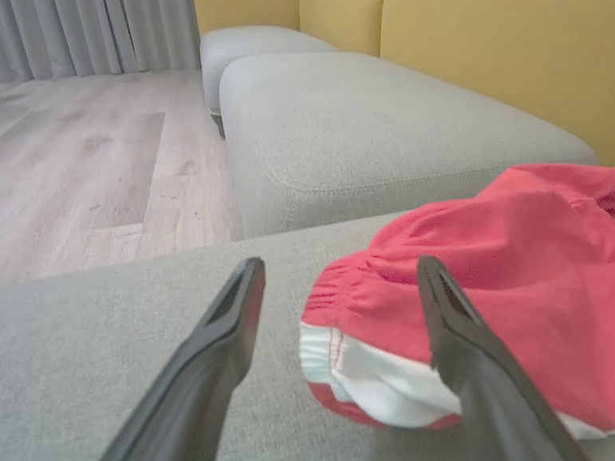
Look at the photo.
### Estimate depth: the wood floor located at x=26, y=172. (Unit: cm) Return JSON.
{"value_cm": 144.2}

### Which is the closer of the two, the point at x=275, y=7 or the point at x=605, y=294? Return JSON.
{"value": "point at x=605, y=294"}

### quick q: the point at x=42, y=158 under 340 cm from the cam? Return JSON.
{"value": true}

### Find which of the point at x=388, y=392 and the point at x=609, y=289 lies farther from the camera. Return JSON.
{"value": "point at x=609, y=289"}

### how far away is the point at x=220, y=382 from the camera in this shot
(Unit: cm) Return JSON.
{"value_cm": 7.3}

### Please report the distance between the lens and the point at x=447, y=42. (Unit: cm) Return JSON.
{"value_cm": 103.6}

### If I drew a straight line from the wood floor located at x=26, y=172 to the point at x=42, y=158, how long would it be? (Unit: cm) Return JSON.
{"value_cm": 14.6}

